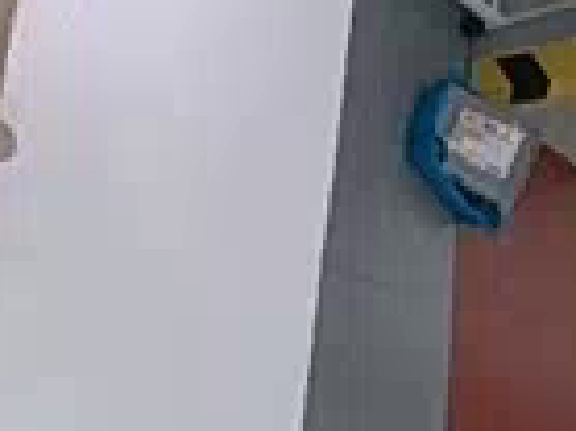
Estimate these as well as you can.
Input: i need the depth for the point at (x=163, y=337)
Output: Roughly 30.6 centimeters.
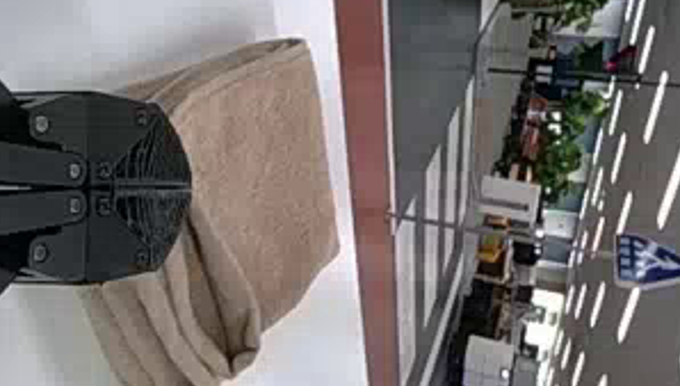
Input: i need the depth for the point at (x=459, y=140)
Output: Roughly 617.2 centimeters.
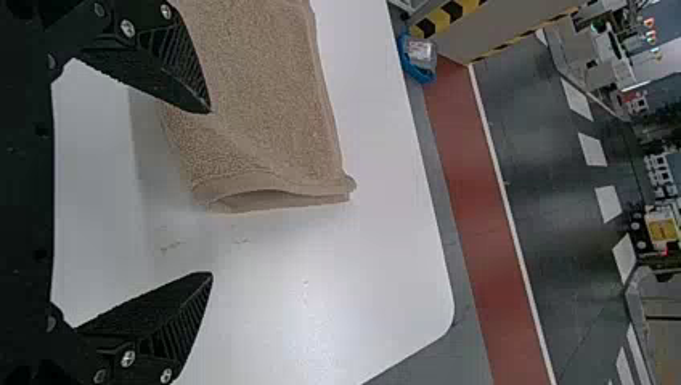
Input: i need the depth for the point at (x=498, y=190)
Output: Roughly 273.6 centimeters.
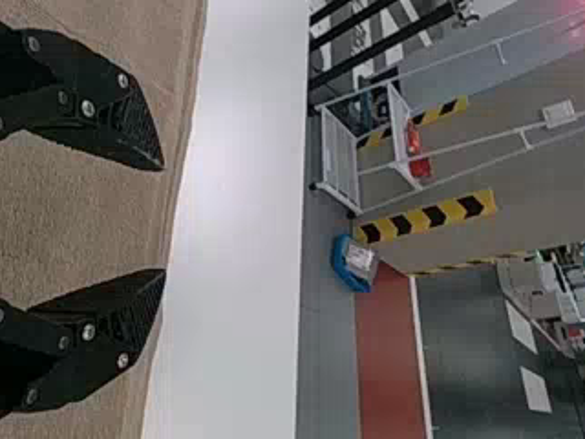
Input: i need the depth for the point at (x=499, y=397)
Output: Roughly 424.5 centimeters.
